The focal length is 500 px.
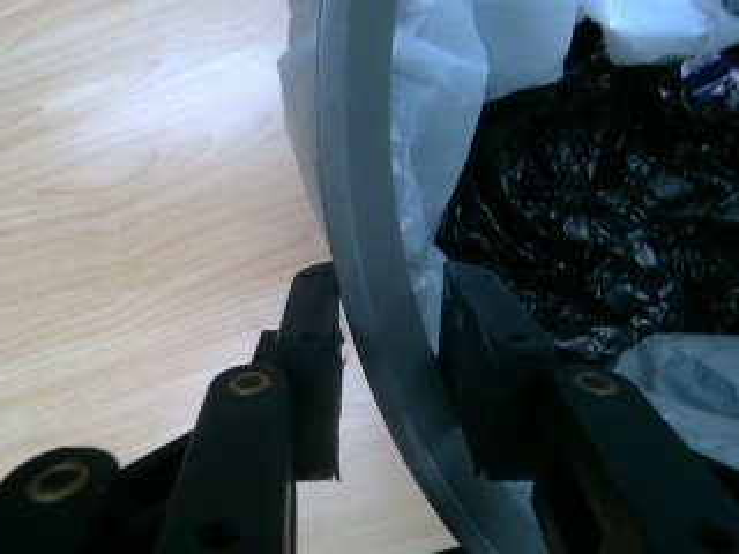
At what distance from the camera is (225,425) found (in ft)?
0.205

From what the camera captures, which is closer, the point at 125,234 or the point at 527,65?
the point at 527,65

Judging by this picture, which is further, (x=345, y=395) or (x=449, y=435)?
(x=345, y=395)

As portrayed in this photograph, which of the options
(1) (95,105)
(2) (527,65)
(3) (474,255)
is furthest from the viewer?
(1) (95,105)

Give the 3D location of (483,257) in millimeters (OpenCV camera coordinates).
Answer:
(52, -9, 234)

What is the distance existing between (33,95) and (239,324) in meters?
0.231

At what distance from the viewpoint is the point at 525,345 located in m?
0.077

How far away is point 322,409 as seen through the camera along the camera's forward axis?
0.079 m

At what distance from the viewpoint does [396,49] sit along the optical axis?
0.287 feet

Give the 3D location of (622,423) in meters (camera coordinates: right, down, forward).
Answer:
(0.031, 0.018, 0.063)

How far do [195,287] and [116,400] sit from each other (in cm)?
11.3

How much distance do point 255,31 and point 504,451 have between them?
1.184ft

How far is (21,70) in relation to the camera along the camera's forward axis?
0.359 meters

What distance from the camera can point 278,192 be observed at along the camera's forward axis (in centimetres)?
37.0

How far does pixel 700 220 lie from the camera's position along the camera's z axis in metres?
0.229

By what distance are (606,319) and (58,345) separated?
0.384 meters

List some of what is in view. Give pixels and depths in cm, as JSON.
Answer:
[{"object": "liner", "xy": [435, 105], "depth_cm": 9.4}]

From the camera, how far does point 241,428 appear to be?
0.062 metres
